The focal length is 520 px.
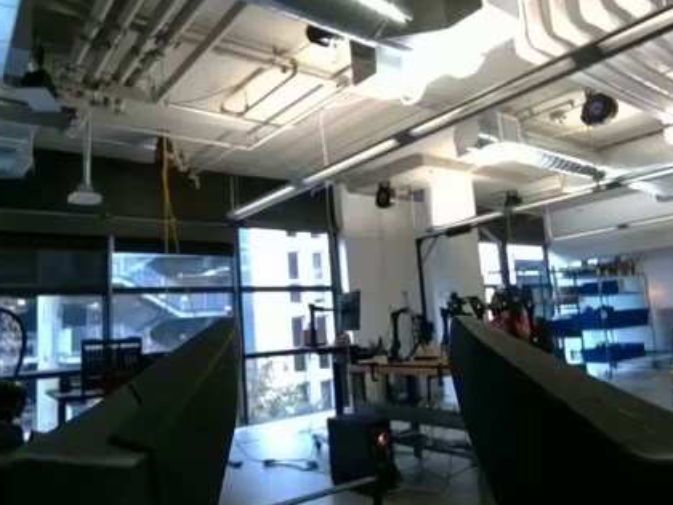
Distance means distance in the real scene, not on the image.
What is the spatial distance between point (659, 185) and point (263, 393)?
378.2 cm

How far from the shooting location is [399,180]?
4.968 m

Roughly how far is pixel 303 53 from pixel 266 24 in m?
0.345

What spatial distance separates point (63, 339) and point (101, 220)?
0.969 metres

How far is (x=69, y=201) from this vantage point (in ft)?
12.512

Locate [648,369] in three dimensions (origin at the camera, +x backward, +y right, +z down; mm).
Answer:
(-4260, 2476, 933)

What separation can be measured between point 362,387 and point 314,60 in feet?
7.860

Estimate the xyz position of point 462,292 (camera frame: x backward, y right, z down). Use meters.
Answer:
(-4.748, 1.119, 0.360)

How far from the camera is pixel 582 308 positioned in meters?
4.504

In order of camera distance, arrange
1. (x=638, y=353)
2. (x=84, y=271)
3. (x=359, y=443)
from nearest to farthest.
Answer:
1. (x=359, y=443)
2. (x=84, y=271)
3. (x=638, y=353)

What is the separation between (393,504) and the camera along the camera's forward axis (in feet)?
9.985

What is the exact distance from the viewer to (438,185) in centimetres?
490.0

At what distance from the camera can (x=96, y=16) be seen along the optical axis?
8.195 feet

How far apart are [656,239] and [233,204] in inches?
143.28

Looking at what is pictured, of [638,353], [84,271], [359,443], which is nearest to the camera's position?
[359,443]

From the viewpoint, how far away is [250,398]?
14.854 feet

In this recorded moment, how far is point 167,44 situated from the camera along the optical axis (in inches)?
107.64

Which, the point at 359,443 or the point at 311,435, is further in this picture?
the point at 311,435

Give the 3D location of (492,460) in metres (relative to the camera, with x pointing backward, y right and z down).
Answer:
(-0.090, 0.027, 0.036)

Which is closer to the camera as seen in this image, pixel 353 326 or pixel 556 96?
pixel 556 96

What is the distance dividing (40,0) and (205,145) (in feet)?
5.639

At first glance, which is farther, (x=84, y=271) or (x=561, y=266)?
(x=561, y=266)

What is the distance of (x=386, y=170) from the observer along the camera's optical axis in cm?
484.3
